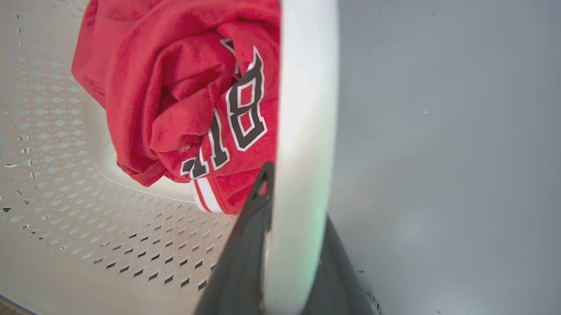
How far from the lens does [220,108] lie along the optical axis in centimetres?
14.2

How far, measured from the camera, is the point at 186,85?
13.5 centimetres

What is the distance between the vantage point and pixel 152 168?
16.9cm

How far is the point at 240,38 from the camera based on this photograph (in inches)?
5.13

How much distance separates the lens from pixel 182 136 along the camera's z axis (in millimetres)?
139

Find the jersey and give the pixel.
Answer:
(183, 96)

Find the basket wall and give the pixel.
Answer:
(65, 183)

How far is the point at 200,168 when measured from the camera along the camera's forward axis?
15.4 cm

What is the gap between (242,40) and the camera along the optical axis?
130mm
